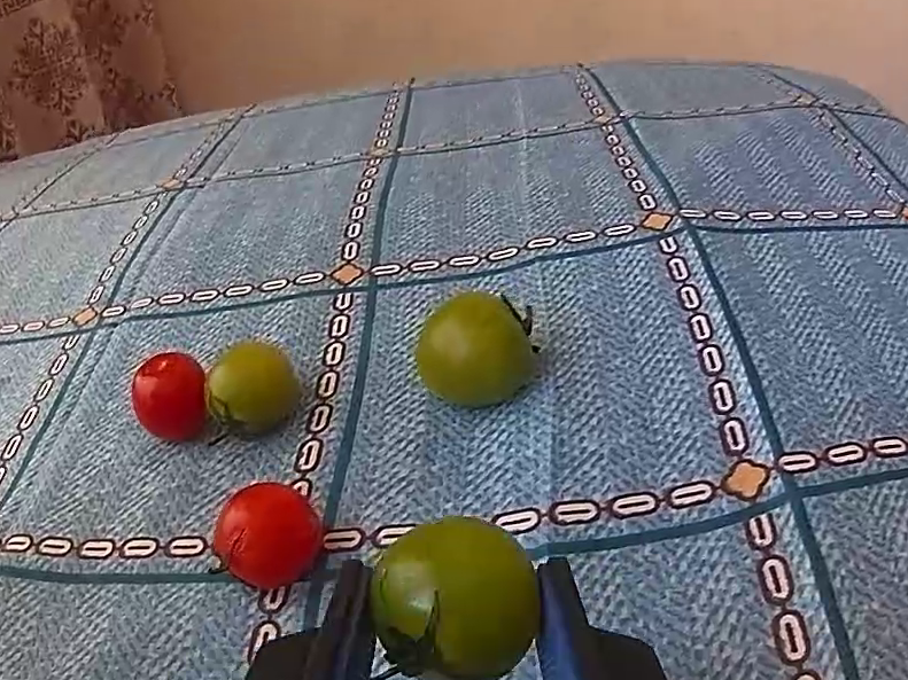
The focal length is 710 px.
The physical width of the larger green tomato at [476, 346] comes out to 4 cm.
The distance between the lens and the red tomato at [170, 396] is 21 cm.
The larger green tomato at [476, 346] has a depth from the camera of 20 cm.
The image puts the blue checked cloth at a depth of 21 cm.
